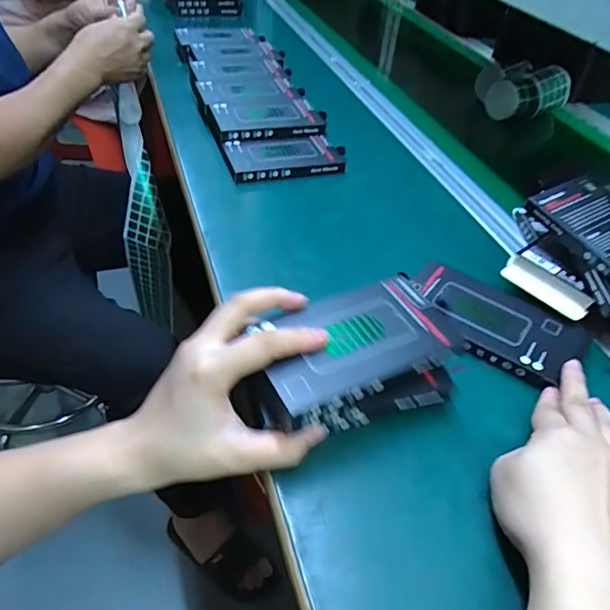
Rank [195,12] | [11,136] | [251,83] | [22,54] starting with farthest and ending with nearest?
[195,12], [22,54], [251,83], [11,136]

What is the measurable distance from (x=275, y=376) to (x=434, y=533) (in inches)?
5.29

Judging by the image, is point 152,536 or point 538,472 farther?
point 152,536

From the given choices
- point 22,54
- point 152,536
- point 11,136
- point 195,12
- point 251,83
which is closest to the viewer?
point 11,136

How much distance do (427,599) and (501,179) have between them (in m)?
0.967

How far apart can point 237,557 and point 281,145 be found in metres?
0.727

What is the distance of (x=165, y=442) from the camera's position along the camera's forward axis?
0.300 meters

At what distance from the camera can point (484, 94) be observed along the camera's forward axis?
770 millimetres

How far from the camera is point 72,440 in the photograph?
0.319 meters

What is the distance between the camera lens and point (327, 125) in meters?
0.640

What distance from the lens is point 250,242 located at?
0.502 m

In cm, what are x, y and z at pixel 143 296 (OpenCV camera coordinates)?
(-33.8, -1.5, 104.7)

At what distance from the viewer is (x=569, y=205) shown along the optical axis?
0.437 m

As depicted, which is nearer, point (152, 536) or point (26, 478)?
point (26, 478)

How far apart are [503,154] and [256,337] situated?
88.8cm

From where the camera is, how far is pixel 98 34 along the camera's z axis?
2.248 ft

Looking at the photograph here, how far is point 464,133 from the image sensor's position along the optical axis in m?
1.025

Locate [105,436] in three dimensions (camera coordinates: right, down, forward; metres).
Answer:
(-0.127, 0.085, 0.315)

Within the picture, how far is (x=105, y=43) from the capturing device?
0.686 metres

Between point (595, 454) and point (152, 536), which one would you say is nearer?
point (595, 454)

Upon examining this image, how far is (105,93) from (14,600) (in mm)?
1086

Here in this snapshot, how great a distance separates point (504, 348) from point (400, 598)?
0.203 metres

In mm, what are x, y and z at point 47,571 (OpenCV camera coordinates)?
(-467, 483, 880)
